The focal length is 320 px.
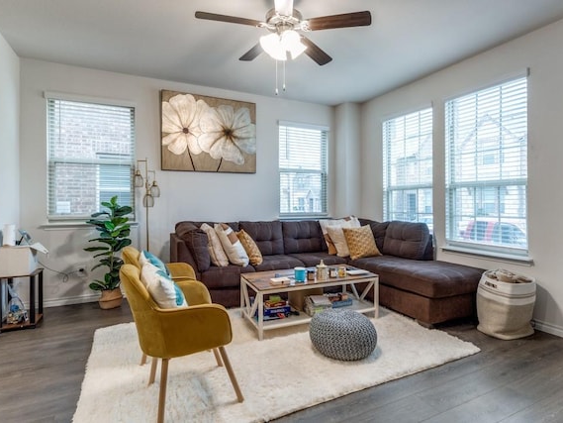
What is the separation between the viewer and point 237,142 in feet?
14.9

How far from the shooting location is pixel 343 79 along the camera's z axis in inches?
161

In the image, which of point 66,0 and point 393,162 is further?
point 393,162

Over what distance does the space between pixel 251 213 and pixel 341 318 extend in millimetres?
2608

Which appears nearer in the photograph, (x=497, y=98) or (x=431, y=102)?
(x=497, y=98)

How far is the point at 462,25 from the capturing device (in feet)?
9.22

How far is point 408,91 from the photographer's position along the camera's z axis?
431cm

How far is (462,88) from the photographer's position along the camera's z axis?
3576 mm

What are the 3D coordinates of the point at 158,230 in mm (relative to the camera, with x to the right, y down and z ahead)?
(-1578, 243, 4178)

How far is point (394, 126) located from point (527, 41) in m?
1.82

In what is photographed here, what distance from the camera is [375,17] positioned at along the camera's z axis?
2694mm

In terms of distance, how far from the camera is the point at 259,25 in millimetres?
2387

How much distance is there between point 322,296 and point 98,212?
281 centimetres

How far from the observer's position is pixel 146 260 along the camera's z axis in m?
2.12

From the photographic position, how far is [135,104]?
4042 millimetres

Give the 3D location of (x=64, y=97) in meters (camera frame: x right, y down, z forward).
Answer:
(-2.47, -1.30, 3.72)

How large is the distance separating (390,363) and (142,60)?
382 centimetres

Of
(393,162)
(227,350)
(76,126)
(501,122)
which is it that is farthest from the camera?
(393,162)

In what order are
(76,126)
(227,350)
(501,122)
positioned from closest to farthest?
(227,350) → (501,122) → (76,126)

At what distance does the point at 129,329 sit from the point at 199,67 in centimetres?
290

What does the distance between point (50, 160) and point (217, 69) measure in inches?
85.4

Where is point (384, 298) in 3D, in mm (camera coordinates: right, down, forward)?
(1114, 942, 3456)

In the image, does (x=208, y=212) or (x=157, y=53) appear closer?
(x=157, y=53)
